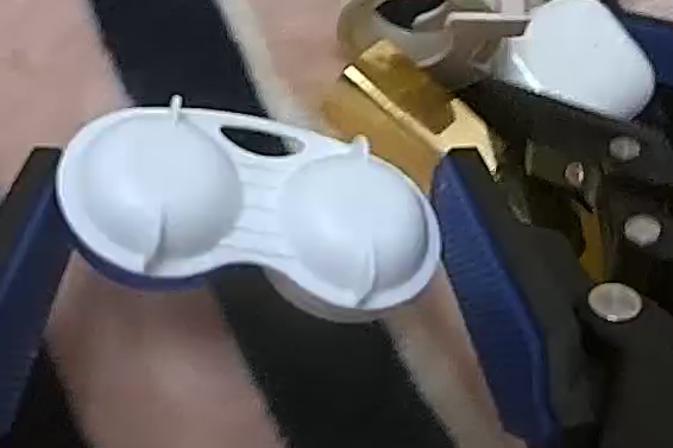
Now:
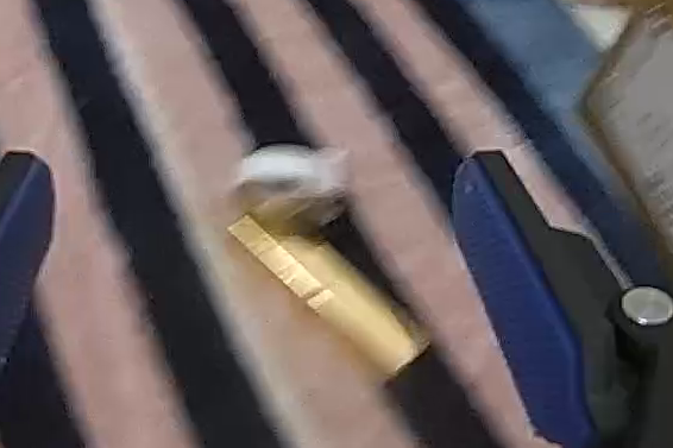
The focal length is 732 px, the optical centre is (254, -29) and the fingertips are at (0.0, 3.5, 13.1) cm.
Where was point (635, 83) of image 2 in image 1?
out of view
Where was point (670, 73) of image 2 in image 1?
out of view
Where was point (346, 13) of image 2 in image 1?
out of view
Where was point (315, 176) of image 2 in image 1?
out of view
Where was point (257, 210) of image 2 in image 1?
[368, 57]
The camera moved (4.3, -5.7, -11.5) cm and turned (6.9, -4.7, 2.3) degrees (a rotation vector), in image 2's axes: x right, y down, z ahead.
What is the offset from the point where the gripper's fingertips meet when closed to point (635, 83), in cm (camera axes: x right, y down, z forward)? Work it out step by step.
Match in image 1: out of view, so can't triangulate
Estimated depth ≈ 30.8 cm
Right of the camera ≈ 17.9 cm
Down from the camera ≈ 5.3 cm
Offset = (right, down, depth) - fingertips = (17.9, 5.3, 30.8) - (0.0, 3.5, 13.1) = (17.9, 1.8, 17.7) cm
Between the fingers? no
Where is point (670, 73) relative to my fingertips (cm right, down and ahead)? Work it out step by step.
Match in image 1: out of view, so can't triangulate
Estimated depth ≈ 28.3 cm
Right of the camera ≈ 18.3 cm
Down from the camera ≈ 4.5 cm
Offset = (right, down, depth) - fingertips = (18.3, 4.5, 28.3) - (0.0, 3.5, 13.1) = (18.3, 1.0, 15.2) cm
Between the fingers? no
